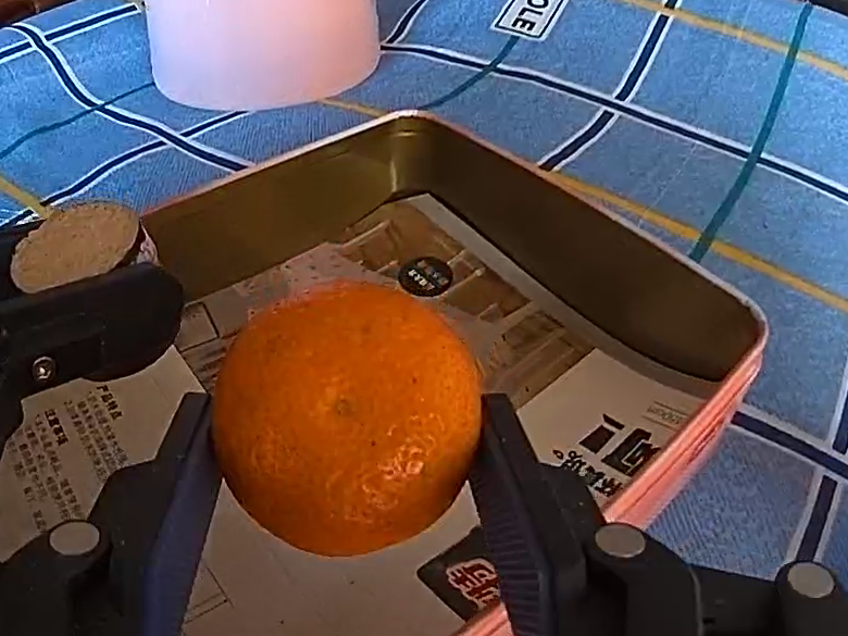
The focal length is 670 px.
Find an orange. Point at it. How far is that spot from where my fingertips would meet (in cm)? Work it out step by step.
Where the fingertips would meet: pixel (347, 422), depth ≈ 12.9 cm
Orange: pixel (347, 394), depth ≈ 9.8 cm
Forward = object depth − fingertip depth = 9.8 − 12.9 = -3.1 cm
Right of the fingertips ≈ 0.0 cm
Down from the fingertips ≈ -1.3 cm
Straight-line distance = √(forward² + right² + down²) = √((-3.1)² + 0.0² + (-1.3)²) = 3.4 cm
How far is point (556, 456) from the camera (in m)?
0.169
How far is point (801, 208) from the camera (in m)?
0.252
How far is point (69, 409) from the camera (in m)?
0.191
